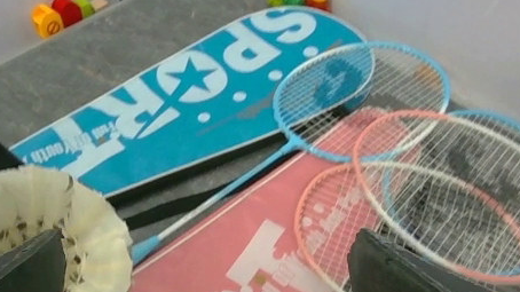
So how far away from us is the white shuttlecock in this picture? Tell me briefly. 16.5 centimetres or so.
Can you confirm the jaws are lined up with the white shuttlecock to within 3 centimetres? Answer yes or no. no
